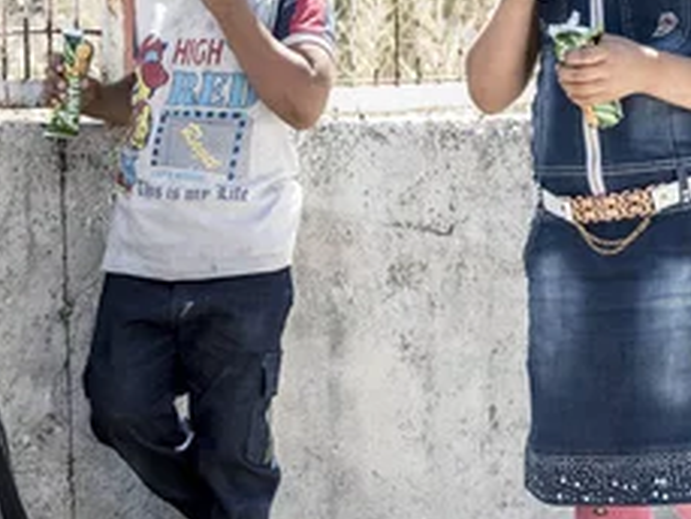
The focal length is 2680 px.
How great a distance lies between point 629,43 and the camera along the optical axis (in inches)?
169

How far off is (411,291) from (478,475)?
0.47 metres

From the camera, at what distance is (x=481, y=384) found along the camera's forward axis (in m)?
6.09

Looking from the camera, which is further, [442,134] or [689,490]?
[442,134]

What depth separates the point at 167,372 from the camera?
5.23 meters

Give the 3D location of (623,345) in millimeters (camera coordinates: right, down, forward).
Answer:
(462, 143, 4462)

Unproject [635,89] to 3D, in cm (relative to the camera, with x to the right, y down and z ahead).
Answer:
(46, -27, 429)

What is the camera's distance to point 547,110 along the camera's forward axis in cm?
455

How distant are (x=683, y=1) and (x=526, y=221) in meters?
1.76

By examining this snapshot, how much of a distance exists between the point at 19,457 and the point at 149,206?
0.61 m

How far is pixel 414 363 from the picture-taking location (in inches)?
235

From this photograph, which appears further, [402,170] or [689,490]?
[402,170]

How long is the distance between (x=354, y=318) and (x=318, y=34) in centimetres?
91

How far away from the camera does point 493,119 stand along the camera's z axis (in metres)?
6.11

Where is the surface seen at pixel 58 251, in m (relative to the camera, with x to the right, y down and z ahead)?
(-0.58, -0.02, 5.42)

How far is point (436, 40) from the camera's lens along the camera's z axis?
6110mm

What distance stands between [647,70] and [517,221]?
74.1 inches

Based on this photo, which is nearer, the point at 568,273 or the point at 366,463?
the point at 568,273

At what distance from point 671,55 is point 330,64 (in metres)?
0.96

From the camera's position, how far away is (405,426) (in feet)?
19.5

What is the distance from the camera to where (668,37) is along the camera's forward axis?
4.43 metres
